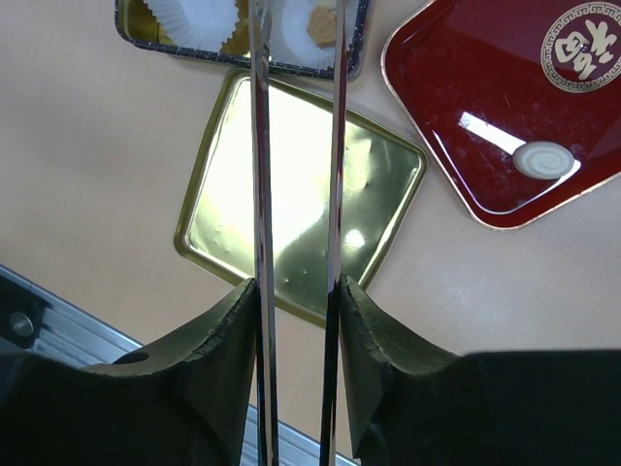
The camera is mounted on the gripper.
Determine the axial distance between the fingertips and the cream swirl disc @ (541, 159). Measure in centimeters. 12.8 cm forward.
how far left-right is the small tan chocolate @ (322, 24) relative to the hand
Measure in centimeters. It's 1.3 cm right.
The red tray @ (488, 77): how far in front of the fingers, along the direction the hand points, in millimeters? 178 mm or so.
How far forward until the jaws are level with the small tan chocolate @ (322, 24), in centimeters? 20.5 cm or so.
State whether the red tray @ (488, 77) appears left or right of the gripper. Hmm, right.
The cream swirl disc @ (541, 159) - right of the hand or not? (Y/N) Y
